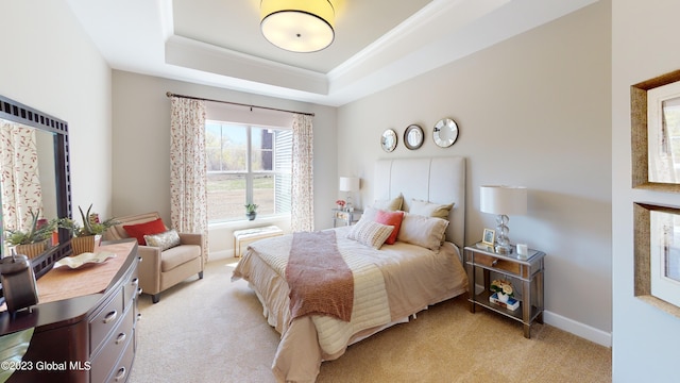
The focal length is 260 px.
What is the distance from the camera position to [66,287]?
1285 mm

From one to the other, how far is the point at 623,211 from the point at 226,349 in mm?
2628

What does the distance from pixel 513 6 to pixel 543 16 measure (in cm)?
38

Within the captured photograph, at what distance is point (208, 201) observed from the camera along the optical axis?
4203 mm

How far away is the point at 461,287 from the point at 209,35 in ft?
13.2

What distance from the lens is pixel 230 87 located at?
401cm

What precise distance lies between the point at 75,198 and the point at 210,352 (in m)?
1.71

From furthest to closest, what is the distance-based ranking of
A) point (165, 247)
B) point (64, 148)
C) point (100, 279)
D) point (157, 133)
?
1. point (157, 133)
2. point (165, 247)
3. point (64, 148)
4. point (100, 279)

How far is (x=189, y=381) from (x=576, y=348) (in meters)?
2.92

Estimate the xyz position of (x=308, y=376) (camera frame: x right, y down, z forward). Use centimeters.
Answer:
(-20, 119, 167)

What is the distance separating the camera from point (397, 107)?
386cm

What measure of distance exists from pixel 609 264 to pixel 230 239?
457 centimetres

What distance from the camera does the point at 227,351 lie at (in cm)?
204

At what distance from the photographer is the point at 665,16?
98 centimetres

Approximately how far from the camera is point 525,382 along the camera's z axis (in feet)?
5.68

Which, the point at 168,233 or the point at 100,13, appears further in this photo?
the point at 168,233

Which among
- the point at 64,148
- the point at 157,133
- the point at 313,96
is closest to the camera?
the point at 64,148

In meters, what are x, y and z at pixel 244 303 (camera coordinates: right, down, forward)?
(-1.03, 1.21, 2.78)

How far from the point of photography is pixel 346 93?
4.23m

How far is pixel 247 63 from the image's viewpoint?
359cm

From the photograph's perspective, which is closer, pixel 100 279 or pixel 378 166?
pixel 100 279

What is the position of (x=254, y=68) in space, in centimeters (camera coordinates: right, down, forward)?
(-121, -174, 365)

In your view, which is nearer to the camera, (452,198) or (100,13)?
(100,13)
